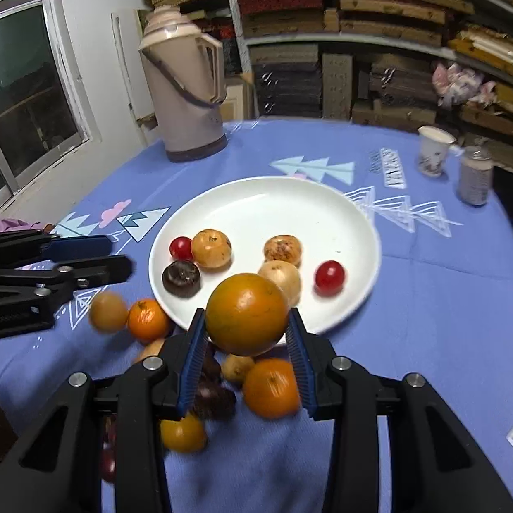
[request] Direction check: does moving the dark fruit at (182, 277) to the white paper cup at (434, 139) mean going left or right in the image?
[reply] Right.
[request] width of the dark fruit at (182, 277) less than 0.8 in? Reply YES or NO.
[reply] NO.
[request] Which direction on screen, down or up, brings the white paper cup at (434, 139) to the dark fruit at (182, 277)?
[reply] Down.
